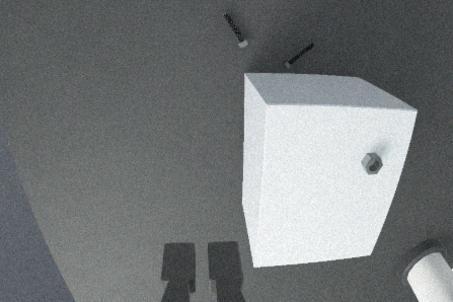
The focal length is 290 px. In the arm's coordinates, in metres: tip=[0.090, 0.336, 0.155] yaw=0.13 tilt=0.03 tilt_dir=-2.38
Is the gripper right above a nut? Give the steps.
Nut: pixel (374, 165)
Spot straight below the gripper: (201, 102)
Gap right in the picture ≈ 0.115 m
Gap up in the picture ≈ -0.012 m
Picture right, in the arm's axes = (cos(yaw), sin(yaw)) = (cos(0.13), sin(0.13)) = (0.992, 0.130)
Picture up, in the arm's axes = (-sin(yaw), cos(yaw)) = (-0.130, 0.992)
Move = gap right × picture right + gap up × picture up = 0.115 × (0.992, 0.130) + (-0.012) × (-0.130, 0.992) = (0.116, 0.003) m
New position = tip + move = (0.090, 0.336) + (0.116, 0.003) = (0.206, 0.339) m
Distance to move = √(0.116² + 0.003²) = 0.116 m
Lined up (within 0.02 m)? 0.116 ≥ 0.02, so no
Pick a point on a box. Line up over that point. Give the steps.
Box: pixel (318, 165)
Spot straight below the gripper: (201, 102)
Gap right in the picture ≈ 0.075 m
Gap up in the picture ≈ -0.014 m
Picture right, in the arm's axes = (cos(yaw), sin(yaw)) = (cos(0.13), sin(0.13)) = (0.992, 0.130)
Picture up, in the arm's axes = (-sin(yaw), cos(yaw)) = (-0.130, 0.992)
Move = gap right × picture right + gap up × picture up = 0.075 × (0.992, 0.130) + (-0.014) × (-0.130, 0.992) = (0.076, -0.004) m
New position = tip + move = (0.090, 0.336) + (0.076, -0.004) = (0.166, 0.332) m
Distance to move = √(0.076² + (-0.004)²) = 0.076 m
Lined up before the move (within 0.02 m)? 0.076 ≥ 0.02, so no
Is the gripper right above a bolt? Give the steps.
Bolt: pixel (236, 30)
Spot straight below the gripper: (201, 102)
Gap right in the picture ≈ 0.029 m
Gap up in the picture ≈ 0.062 m
Picture right, in the arm's axes = (cos(yaw), sin(yaw)) = (cos(0.13), sin(0.13)) = (0.992, 0.130)
Picture up, in the arm's axes = (-sin(yaw), cos(yaw)) = (-0.130, 0.992)
Move = gap right × picture right + gap up × picture up = 0.029 × (0.992, 0.130) + 0.062 × (-0.130, 0.992) = (0.021, 0.065) m
New position = tip + move = (0.090, 0.336) + (0.021, 0.065) = (0.111, 0.401) m
Distance to move = √(0.021² + 0.065²) = 0.068 m
Lined up (within 0.02 m)? 0.068 ≥ 0.02, so no
